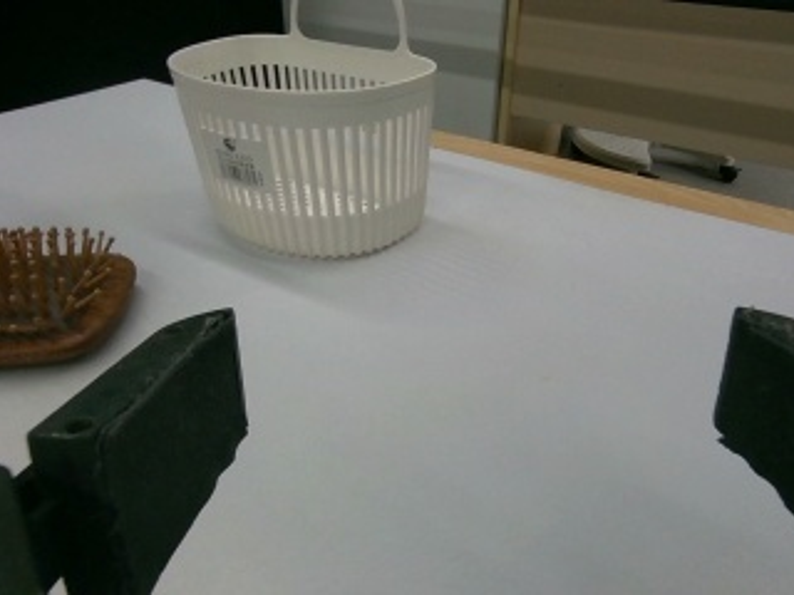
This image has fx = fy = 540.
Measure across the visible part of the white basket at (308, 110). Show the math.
True size ≈ 14.3 cm
Edges: (198, 166), (434, 96)
Apparent size = √((434 - 198)² + (166 - 96)²) = 246 px
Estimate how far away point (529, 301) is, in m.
0.298
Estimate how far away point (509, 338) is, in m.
0.272
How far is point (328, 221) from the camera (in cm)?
30.5
